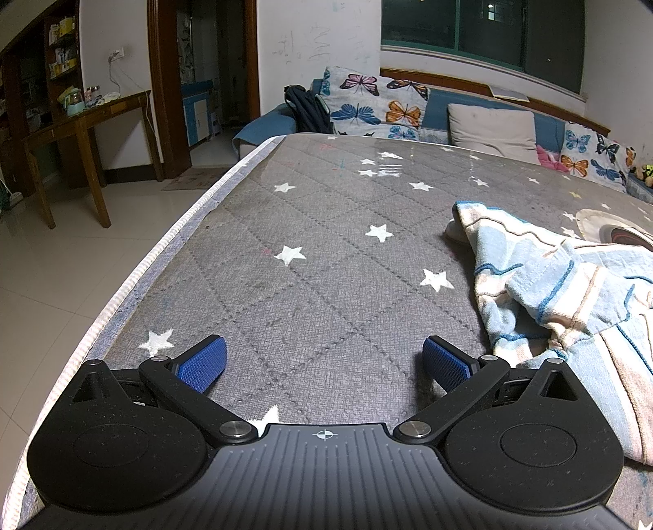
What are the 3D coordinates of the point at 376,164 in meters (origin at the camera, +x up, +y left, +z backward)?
(0.142, -0.069, -0.398)

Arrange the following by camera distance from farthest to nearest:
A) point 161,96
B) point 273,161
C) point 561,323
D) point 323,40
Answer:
point 161,96 → point 323,40 → point 273,161 → point 561,323

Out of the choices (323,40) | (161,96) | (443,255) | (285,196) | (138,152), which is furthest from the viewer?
(138,152)

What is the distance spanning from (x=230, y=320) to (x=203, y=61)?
13.543ft

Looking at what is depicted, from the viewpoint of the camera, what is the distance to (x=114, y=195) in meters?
2.04

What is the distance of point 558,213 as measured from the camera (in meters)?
0.31

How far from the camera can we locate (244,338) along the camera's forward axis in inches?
6.63

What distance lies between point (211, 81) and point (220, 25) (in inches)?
30.25

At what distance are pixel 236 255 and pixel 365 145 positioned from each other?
340 mm

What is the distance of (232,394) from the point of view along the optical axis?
0.458 feet

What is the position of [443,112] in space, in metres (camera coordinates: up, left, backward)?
(0.932, -0.698, -1.553)

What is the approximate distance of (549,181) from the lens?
1.355 ft

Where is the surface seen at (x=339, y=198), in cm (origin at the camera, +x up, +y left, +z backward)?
(7.2, -1.4, -31.0)

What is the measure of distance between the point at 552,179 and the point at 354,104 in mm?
1326

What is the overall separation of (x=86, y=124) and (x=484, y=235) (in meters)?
2.04

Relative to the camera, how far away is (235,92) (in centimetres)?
298.1

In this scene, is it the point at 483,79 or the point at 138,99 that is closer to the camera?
the point at 138,99

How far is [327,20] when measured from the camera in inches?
56.55

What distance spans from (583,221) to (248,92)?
2054mm

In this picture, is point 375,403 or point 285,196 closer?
point 375,403

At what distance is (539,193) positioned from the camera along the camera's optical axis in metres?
0.36

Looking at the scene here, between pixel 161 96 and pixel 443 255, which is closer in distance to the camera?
pixel 443 255

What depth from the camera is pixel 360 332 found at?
17.2cm
